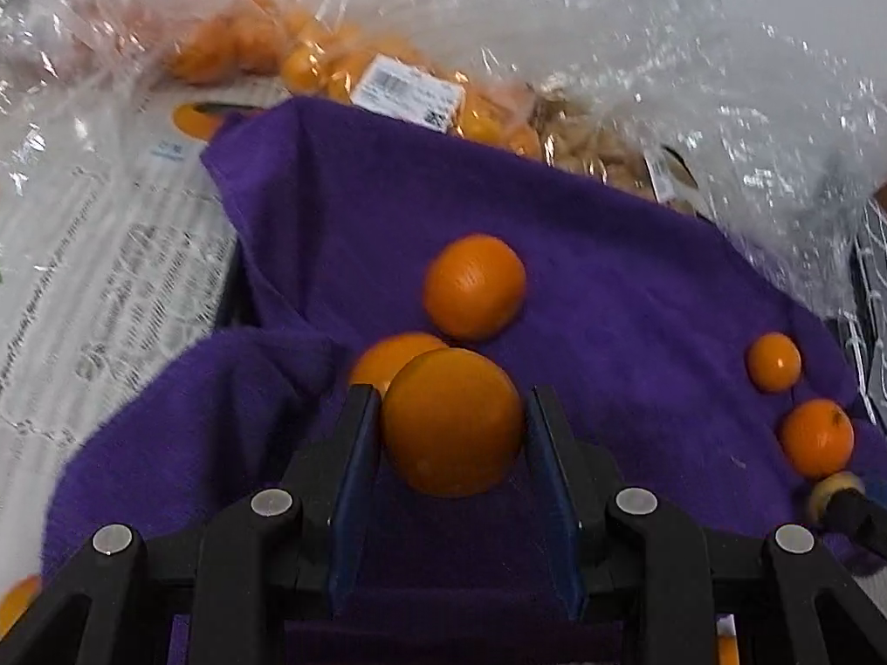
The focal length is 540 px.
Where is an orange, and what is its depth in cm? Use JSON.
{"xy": [452, 412], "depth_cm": 11.3}
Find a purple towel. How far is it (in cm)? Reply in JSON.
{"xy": [642, 318], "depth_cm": 26.4}
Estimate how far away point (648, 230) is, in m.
0.29
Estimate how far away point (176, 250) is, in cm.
19.1
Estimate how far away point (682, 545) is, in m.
0.07
